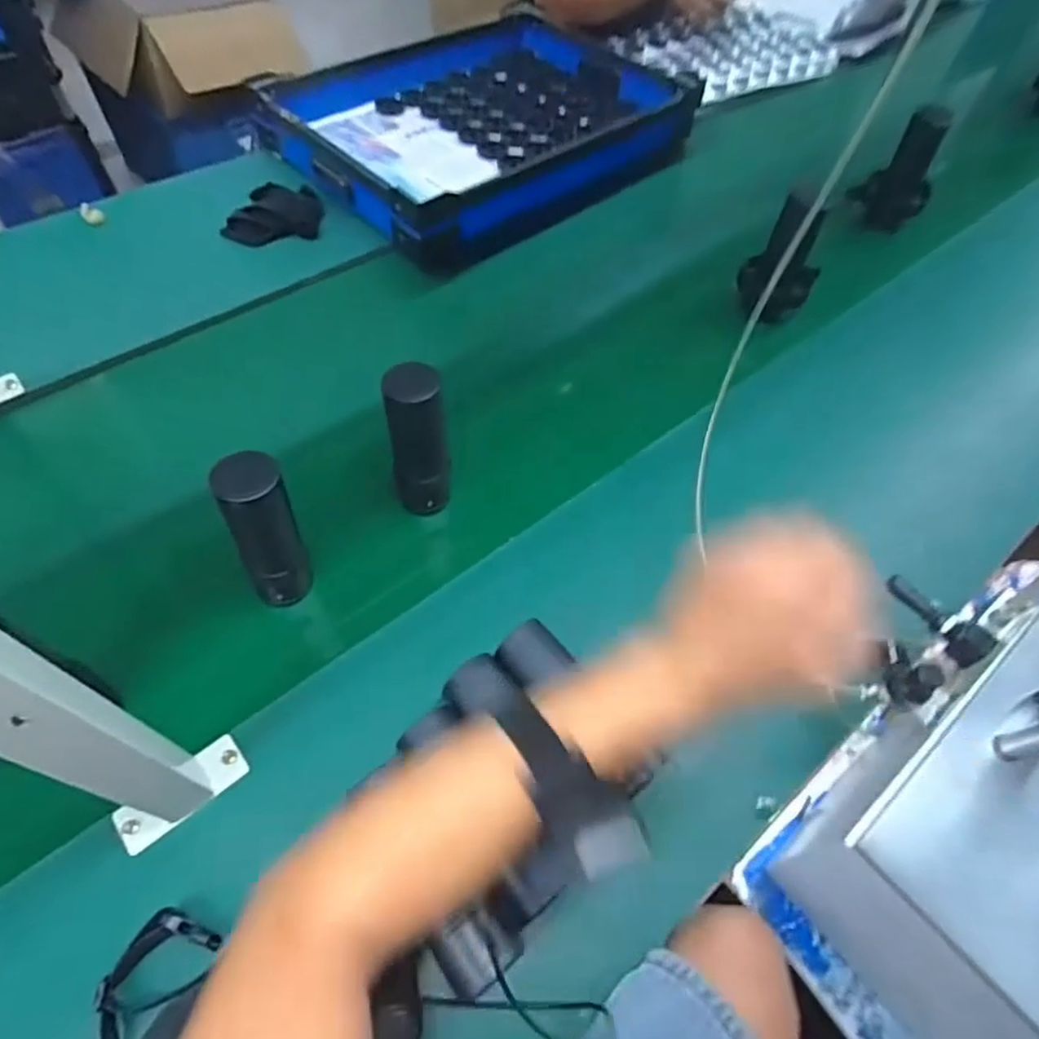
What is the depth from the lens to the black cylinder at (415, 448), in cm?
65.1
